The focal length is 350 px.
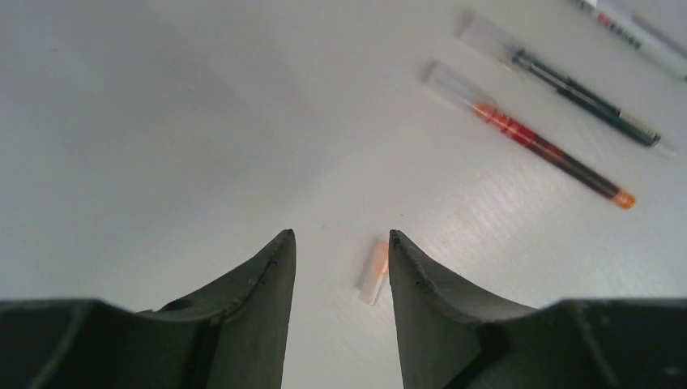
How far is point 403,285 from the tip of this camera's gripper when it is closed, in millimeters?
49

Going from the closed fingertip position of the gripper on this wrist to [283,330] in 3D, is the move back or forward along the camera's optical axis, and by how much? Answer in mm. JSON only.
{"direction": "back", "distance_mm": 37}

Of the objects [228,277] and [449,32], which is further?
[449,32]

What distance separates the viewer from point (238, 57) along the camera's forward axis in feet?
0.640

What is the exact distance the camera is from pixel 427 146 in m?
0.206

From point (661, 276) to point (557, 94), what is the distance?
0.142 meters

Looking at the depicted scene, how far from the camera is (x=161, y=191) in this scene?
0.707 ft

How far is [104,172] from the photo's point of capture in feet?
0.699

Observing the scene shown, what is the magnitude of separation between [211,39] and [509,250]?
0.719 ft

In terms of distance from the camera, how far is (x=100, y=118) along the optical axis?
0.673 feet

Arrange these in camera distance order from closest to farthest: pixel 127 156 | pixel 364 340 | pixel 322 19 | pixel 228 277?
pixel 228 277
pixel 322 19
pixel 127 156
pixel 364 340

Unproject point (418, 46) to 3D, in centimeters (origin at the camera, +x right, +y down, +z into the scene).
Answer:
(4.1, -8.3, 19.2)

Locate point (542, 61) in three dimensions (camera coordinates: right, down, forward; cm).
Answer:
(11.0, -7.5, 19.2)

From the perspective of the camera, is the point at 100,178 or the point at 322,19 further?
the point at 100,178

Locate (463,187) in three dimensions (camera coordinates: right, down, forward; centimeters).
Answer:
(7.2, -0.5, 21.2)

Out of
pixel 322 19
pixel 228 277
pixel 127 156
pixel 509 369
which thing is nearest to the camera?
pixel 509 369

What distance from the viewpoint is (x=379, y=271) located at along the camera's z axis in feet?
0.744

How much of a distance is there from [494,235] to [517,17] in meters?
0.126

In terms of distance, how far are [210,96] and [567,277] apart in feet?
0.822

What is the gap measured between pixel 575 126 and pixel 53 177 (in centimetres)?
31.7

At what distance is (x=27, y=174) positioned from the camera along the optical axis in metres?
0.214

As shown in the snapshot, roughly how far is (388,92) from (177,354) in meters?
0.177

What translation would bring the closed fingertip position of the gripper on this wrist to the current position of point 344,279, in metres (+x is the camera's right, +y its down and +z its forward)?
(0.001, 0.037, 0.079)

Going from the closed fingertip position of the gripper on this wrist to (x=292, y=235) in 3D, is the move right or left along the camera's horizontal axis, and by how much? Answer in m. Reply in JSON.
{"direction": "left", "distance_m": 0.020}

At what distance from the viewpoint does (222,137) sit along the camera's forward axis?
20.7cm

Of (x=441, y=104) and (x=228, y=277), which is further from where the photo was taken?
(x=441, y=104)

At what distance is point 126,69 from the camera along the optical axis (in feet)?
0.649
